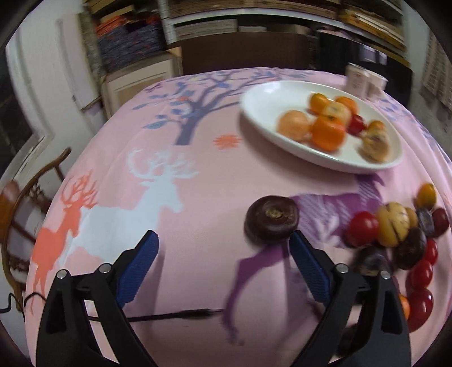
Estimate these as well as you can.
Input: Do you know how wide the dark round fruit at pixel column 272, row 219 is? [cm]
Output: Maybe 3.9 centimetres.
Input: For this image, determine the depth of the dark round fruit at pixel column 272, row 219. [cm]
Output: Maybe 11.6 centimetres.
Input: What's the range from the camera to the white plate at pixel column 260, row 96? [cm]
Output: Maybe 25.1 centimetres.
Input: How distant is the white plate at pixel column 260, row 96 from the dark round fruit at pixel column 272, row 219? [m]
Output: roughly 0.217 metres
